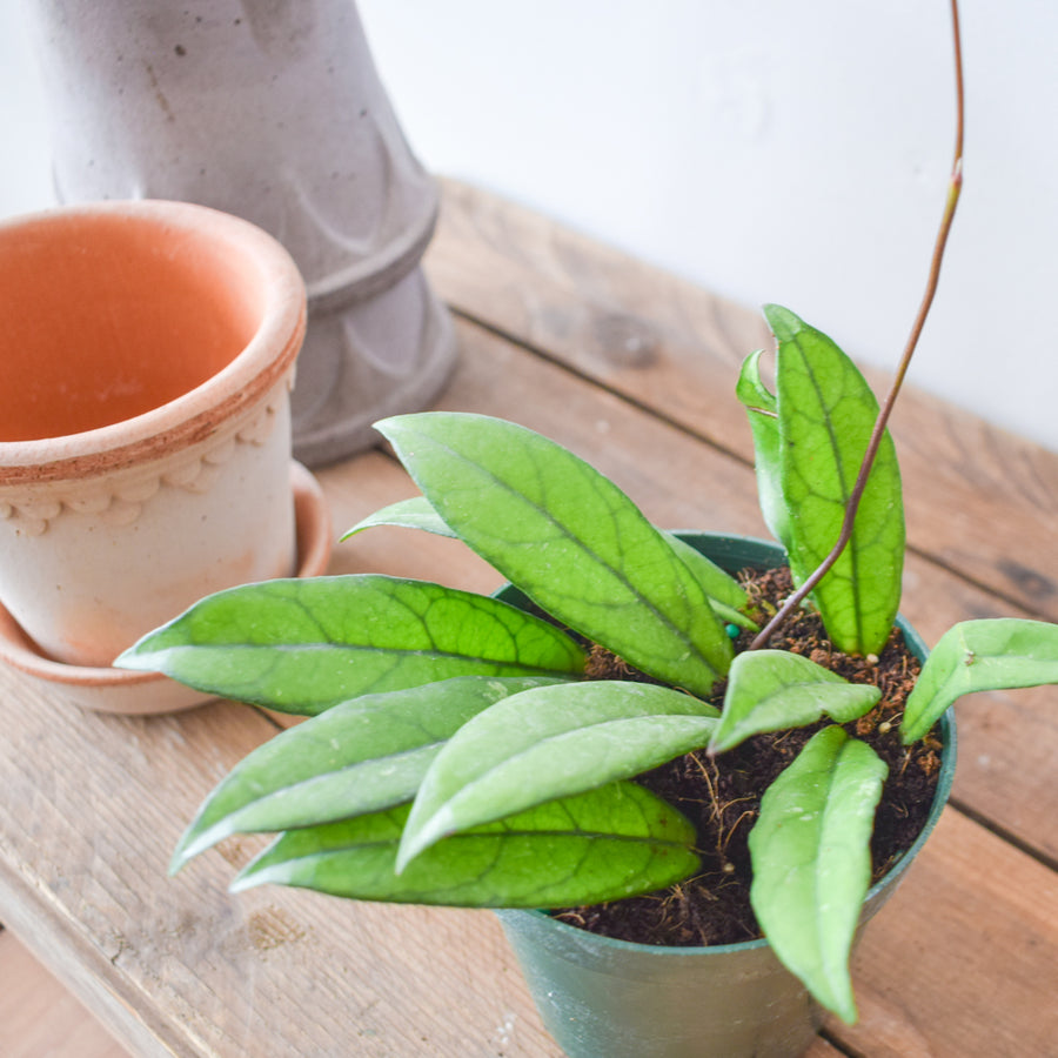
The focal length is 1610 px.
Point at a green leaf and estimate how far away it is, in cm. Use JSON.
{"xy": [496, 857], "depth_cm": 35.5}
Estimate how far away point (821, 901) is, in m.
0.327
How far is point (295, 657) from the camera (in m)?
0.377
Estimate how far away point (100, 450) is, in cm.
44.3
